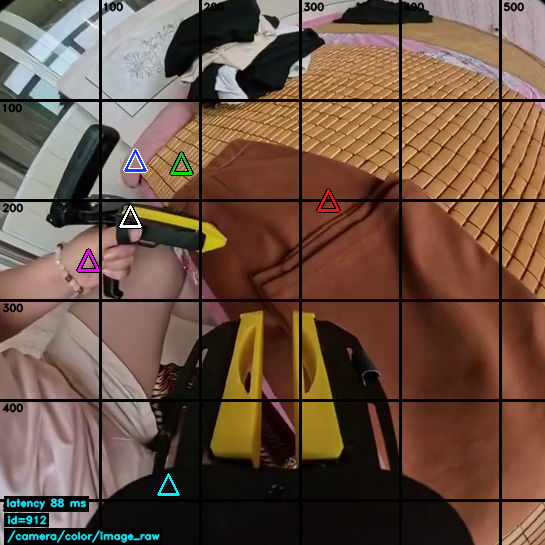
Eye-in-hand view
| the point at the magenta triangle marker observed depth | 20.1 cm |
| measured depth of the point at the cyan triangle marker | 3.6 cm |
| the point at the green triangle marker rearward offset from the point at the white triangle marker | 39.8 cm |
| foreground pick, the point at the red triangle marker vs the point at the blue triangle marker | The point at the red triangle marker |
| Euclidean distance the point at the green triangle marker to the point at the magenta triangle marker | 48.9 cm |
